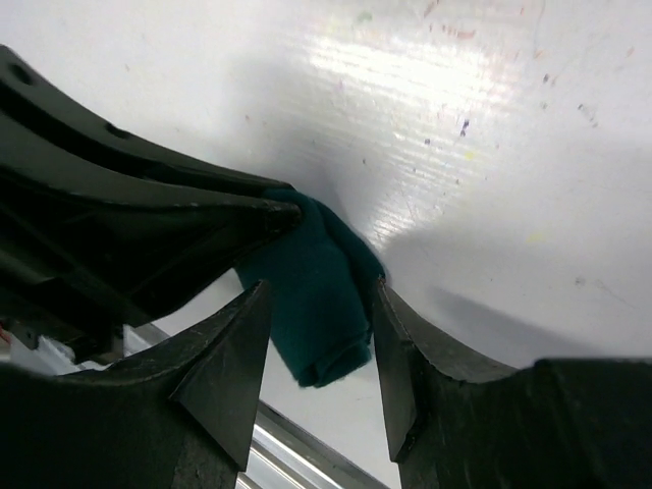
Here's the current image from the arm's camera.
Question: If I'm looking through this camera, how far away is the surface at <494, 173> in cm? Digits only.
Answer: 16.1

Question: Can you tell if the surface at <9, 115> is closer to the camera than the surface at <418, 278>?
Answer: Yes

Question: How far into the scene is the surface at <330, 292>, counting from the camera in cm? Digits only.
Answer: 17.3

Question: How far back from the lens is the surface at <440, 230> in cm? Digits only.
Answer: 17.5

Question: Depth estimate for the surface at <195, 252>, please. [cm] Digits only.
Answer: 16.9

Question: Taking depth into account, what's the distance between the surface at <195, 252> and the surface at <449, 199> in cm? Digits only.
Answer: 11.1

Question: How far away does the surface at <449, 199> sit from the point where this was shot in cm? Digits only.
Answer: 17.1

